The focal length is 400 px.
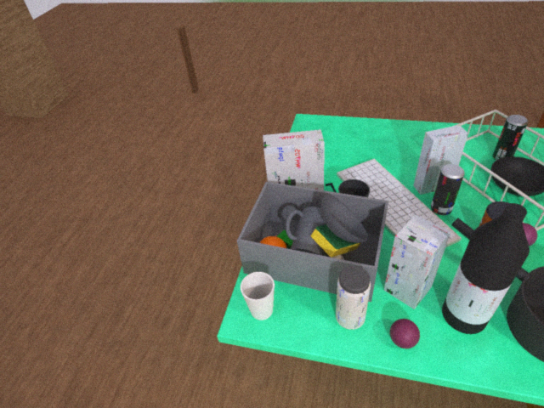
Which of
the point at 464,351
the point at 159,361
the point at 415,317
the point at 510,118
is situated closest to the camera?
the point at 464,351

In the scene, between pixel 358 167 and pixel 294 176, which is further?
pixel 358 167

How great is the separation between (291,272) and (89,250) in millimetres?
1706

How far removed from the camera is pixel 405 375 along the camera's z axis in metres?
0.76

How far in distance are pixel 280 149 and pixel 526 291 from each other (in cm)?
61.5

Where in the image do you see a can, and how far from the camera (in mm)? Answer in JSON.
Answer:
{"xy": [447, 189], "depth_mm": 965}

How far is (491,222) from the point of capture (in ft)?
2.14

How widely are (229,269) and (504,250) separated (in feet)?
5.09

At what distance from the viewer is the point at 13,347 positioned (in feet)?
5.99

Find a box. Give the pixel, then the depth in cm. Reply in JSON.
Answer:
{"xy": [295, 159], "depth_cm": 97.2}

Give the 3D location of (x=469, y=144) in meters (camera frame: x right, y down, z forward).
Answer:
(0.611, -0.183, 1.230)

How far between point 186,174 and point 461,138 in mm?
1943

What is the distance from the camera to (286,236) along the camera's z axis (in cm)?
98.5

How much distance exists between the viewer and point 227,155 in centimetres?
273.9

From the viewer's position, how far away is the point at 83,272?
210.7 cm

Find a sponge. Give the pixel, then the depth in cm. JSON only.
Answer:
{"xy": [332, 241], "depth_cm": 86.1}

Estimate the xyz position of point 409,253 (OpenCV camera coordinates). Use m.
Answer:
(0.262, 0.095, 0.758)

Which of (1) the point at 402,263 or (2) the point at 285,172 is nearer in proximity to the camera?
(1) the point at 402,263

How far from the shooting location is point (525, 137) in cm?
123.5

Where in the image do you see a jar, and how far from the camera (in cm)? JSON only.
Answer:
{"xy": [352, 297], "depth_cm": 73.7}

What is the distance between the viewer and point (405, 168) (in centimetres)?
117.4
